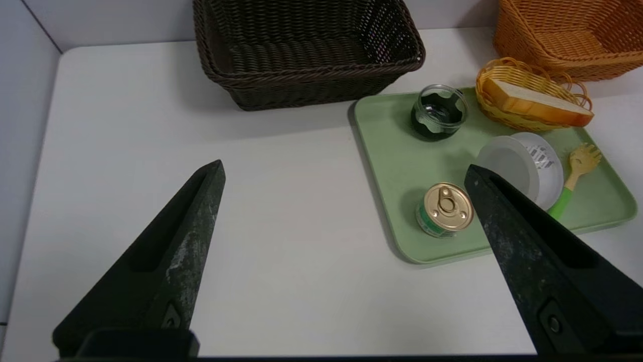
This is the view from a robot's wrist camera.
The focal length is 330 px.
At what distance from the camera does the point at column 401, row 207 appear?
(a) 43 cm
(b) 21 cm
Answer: a
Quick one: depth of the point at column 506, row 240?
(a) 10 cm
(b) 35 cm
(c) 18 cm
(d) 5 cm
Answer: a
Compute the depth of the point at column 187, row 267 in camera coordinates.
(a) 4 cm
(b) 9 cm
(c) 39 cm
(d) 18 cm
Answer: b
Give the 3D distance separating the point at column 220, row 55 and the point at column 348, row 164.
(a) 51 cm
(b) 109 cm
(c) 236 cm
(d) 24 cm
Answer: d
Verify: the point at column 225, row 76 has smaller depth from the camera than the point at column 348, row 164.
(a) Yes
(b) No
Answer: a
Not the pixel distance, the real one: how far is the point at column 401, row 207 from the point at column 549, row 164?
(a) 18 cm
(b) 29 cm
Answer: a
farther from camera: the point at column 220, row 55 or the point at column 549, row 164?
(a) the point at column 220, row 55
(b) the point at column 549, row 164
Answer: a
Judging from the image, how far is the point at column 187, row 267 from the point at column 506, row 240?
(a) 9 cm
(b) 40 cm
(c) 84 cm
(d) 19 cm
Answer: a
